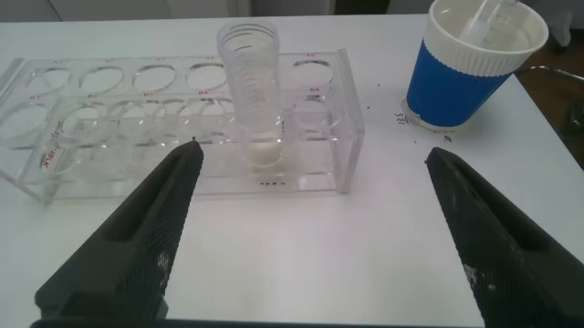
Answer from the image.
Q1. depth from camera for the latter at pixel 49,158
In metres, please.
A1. 0.226 m

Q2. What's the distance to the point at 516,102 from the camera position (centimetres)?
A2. 28.6 cm

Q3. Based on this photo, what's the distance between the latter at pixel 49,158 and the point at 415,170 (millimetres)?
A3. 289 mm

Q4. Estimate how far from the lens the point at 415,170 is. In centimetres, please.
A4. 24.3 cm

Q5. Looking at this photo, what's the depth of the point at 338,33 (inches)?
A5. 13.5 in

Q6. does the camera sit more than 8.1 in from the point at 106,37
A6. yes

